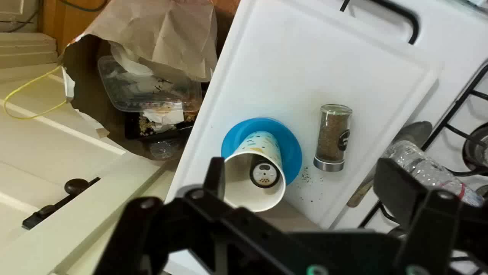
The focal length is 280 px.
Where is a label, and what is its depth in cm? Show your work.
Pixel: (344, 136)
Edge pixels: (340, 150), (345, 130)
Apparent span = √((345 − 340)² + (150 − 130)²) = 21 px
Physical span ≈ 2.9 cm
Distance from the camera = focal length × physical span / apparent span = 280 × 2.9 / 21 = 38.7 cm
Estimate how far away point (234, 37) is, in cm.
39.4
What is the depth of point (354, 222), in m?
0.540
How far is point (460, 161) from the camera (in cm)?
46.8
